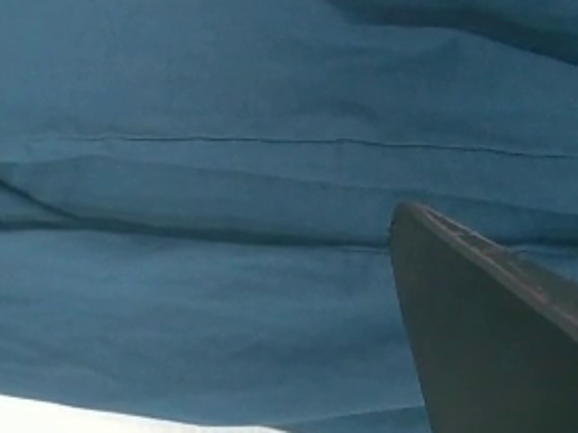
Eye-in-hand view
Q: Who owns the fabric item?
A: Can't tell from the photo
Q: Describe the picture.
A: A wrinkled piece of blue fabric with a seam line fills most of the view, with a dark gripper finger at the lower right and a white area at the bottom left.
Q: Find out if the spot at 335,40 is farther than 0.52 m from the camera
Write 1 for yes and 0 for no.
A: 0
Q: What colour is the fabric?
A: Dark blue
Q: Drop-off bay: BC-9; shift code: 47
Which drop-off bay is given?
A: BC-9
